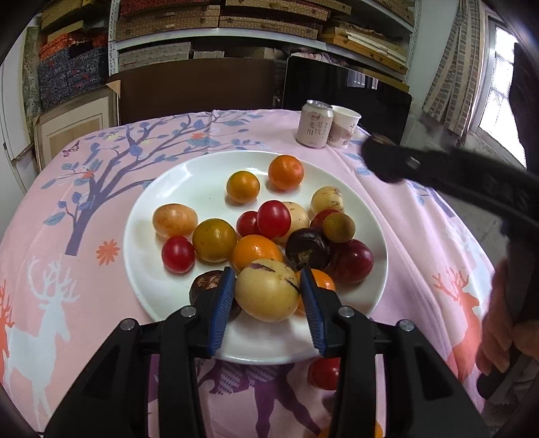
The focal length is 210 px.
If y increases upward from the bottom of the image, is the y of the paper cup minus the y of the red tomato located at column 274, row 221 positive or negative? Answer: positive
Rebuilding this photo as paper cutout layers, should the pale yellow round fruit located at column 266, row 291 be placed behind the paper cup? Answer: no
A robot must accept the correct claim about distance to the camera. Which does it accept: the paper cup is nearer or the red tomato located at column 274, row 221 is nearer? Answer: the red tomato is nearer
A caption banner slides in from one edge of the photo. From which edge, top or bottom, must it come to cover the red tomato located at column 274, row 221 before the pale yellow round fruit located at column 266, row 291? Answer: top
After rotating the image 180 degrees, would the paper cup be shown higher than the pale yellow round fruit located at column 266, row 291? Answer: no
